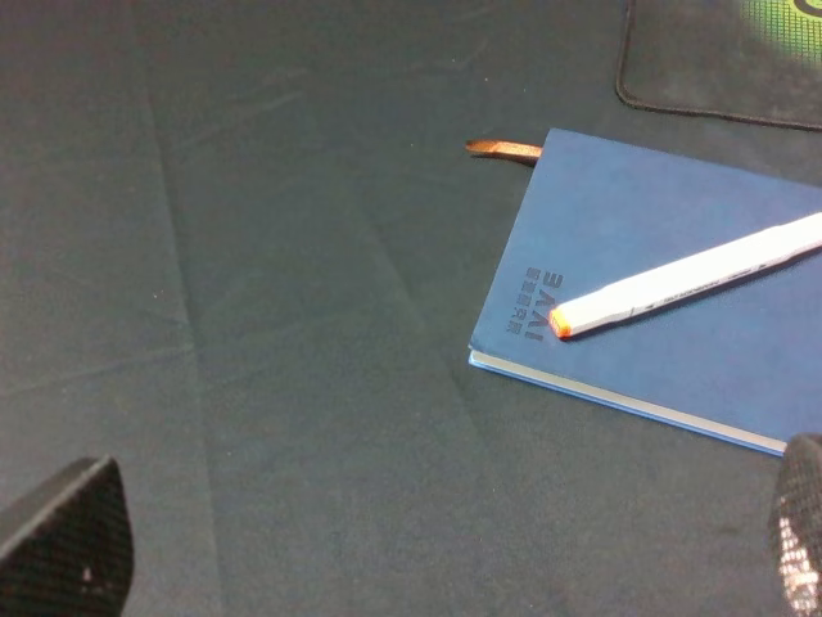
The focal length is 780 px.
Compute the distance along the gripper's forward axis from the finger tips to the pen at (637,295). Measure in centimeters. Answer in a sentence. The gripper's remaining advance to be level with the pen at (637,295) is 25 centimeters.
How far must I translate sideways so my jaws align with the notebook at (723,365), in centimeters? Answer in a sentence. Relative to the jaws, the side-to-side position of the notebook at (723,365) is 14 centimeters to the right.
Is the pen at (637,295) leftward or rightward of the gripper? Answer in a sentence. To center on the pen at (637,295), the arm must translate right.
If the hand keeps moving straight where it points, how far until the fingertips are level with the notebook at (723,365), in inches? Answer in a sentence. Depth-wise, along the approach, the notebook at (723,365) lies in front of the fingers by 9 inches.
